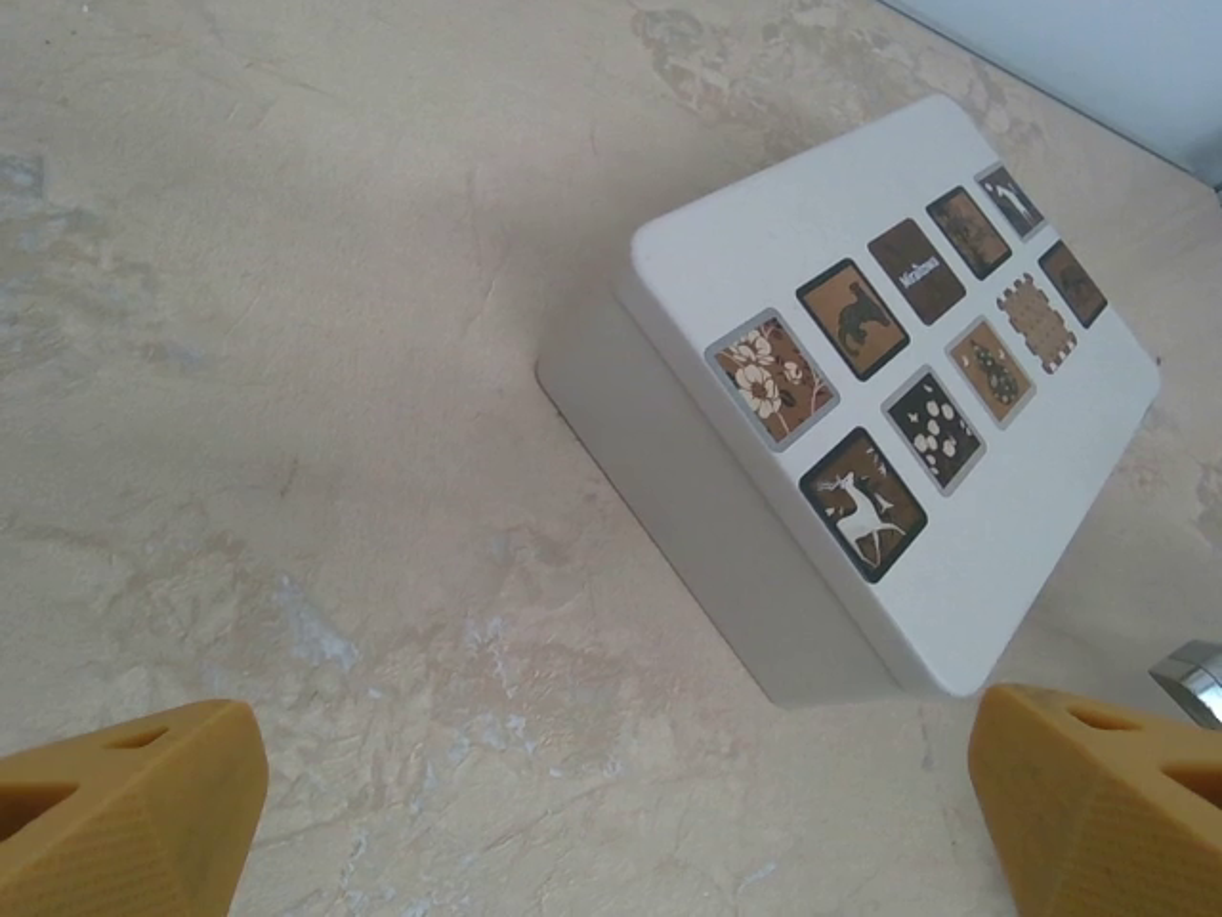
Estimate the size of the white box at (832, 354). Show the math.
True size ≈ 17.4 cm
Opposite edges: (714, 194), (1023, 614)
Size in pixels = √((1023 - 714)² + (614 - 194)²) = 521 px
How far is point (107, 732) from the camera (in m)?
0.08
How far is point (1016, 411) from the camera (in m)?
0.29
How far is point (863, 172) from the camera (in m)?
0.29
